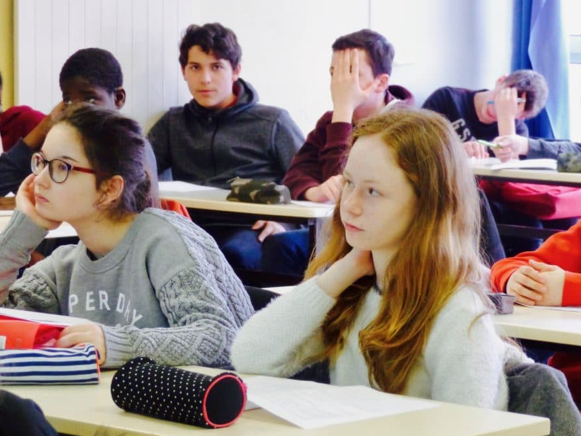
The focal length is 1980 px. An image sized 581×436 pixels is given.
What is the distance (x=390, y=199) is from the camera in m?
3.25

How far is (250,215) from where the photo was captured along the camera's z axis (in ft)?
22.2

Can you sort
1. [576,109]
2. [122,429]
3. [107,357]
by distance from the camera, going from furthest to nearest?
[576,109], [107,357], [122,429]

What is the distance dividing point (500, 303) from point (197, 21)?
19.1 feet

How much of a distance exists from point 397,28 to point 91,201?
7.85 meters

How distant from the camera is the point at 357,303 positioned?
11.2 feet

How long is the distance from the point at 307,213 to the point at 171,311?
2.84 metres

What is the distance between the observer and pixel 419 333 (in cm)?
310

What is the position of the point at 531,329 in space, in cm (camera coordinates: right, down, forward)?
(45, 21, 369)

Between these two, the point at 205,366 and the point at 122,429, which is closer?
the point at 122,429

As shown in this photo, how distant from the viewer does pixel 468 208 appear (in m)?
3.33

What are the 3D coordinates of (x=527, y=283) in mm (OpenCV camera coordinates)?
(513, 142, 4292)

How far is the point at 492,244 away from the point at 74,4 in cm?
362

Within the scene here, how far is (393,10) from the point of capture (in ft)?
37.9

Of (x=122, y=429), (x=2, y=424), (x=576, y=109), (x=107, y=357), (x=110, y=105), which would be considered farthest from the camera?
(x=576, y=109)

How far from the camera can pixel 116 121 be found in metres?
4.05

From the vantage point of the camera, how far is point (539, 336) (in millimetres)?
3664

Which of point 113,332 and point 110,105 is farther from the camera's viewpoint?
point 110,105

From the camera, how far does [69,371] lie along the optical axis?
2.98 m

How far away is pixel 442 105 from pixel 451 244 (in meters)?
7.59

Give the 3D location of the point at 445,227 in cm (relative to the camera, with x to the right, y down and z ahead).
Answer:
(25, 1, 325)

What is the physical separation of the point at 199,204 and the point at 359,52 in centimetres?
116

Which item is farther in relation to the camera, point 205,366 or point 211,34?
point 211,34
